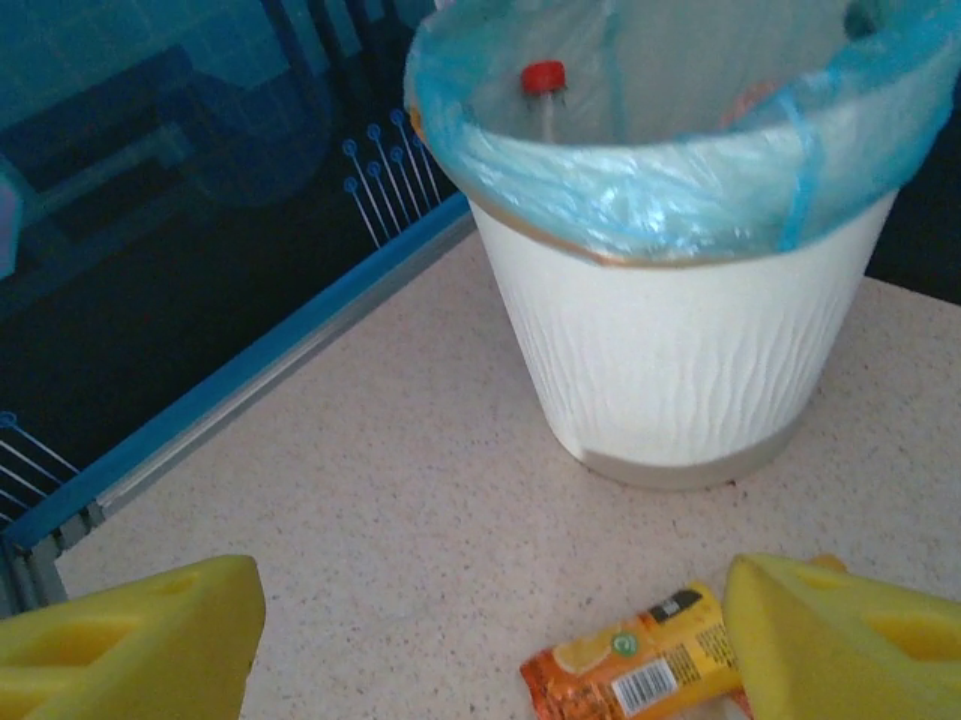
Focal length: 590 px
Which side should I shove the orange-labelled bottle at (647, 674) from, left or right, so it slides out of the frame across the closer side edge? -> left
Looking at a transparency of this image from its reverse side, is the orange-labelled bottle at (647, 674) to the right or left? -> left
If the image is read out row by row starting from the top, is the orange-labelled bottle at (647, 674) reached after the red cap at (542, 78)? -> yes
